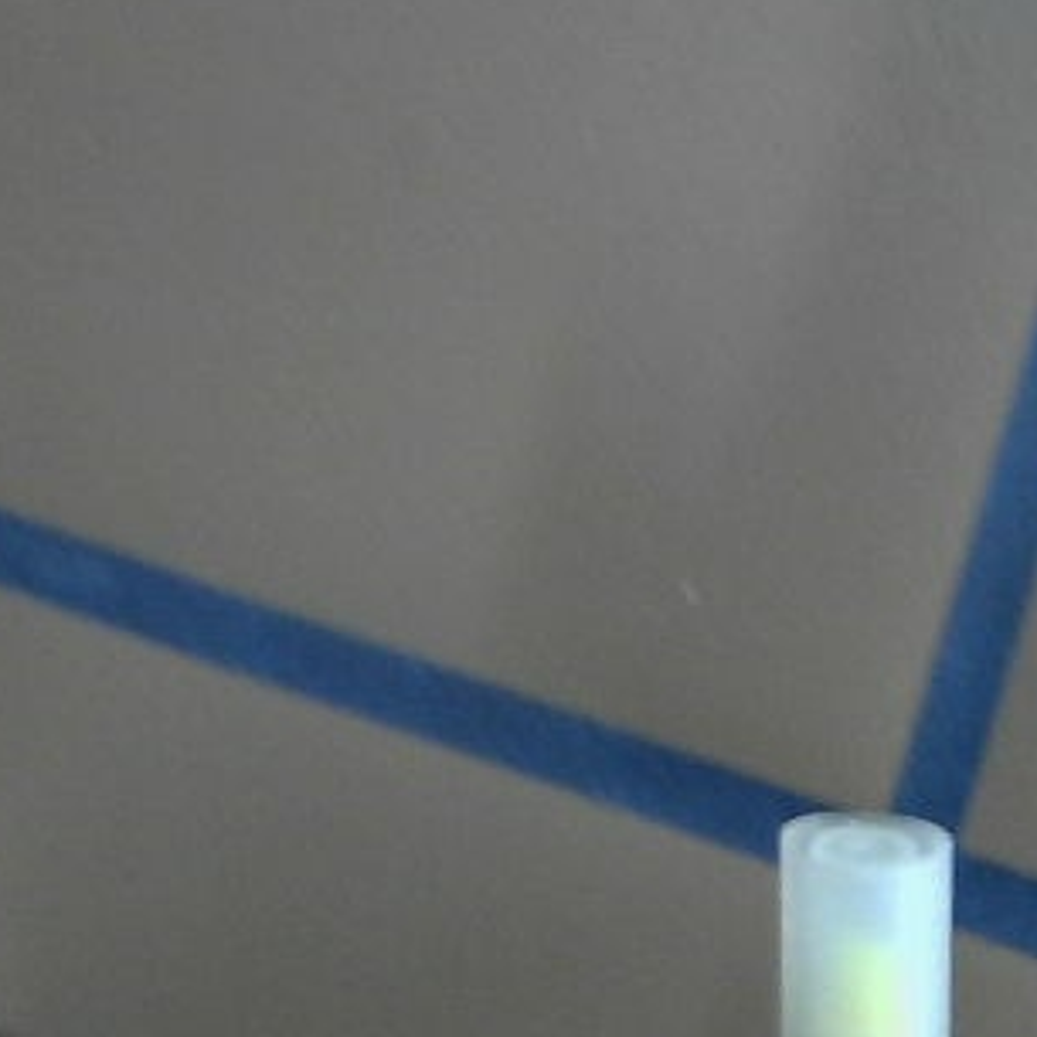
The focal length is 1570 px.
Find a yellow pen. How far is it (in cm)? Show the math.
Position in the image: (861, 974)
Edge pixels: (780, 967), (950, 967)
Span in the image = 950 - 780 = 170 px
Physical span ≈ 1.6 cm
Distance from the camera = focal length · physical span / span in the image = 1570 · 1.6 / 170 = 14.8 cm
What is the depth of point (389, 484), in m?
0.218
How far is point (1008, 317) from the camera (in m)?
0.218
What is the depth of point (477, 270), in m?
0.221
